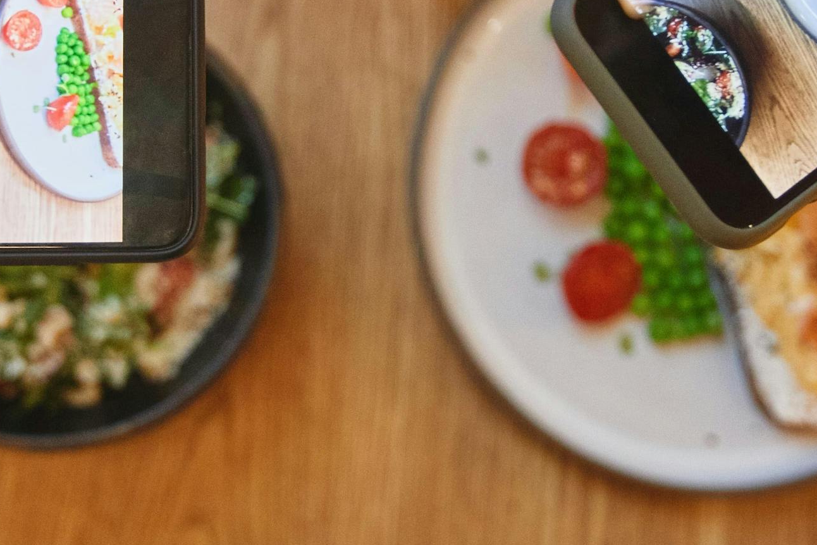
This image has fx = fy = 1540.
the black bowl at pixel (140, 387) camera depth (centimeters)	60.4
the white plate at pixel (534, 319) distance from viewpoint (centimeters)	61.1
